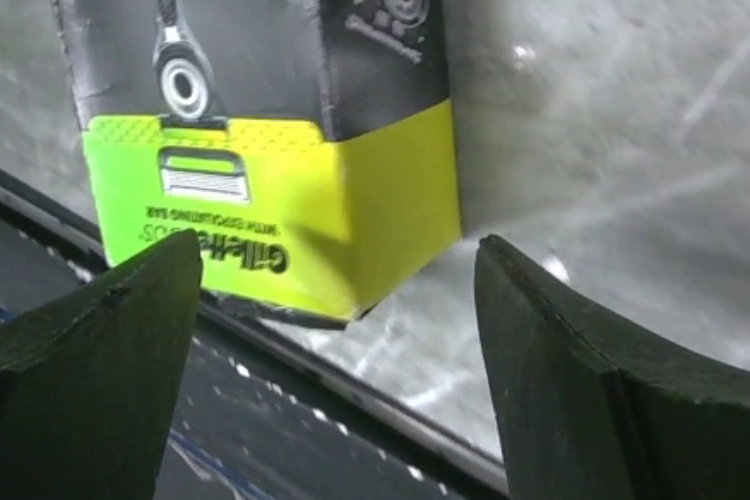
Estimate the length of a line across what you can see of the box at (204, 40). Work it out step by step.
Physical size ≈ 10.4 cm
Edge pixels: (68, 52), (442, 20)
Size in the image = √((442 − 68)² + (52 − 20)²) = 375 px
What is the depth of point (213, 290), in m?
0.180
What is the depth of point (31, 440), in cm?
7.5
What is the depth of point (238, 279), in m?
0.173
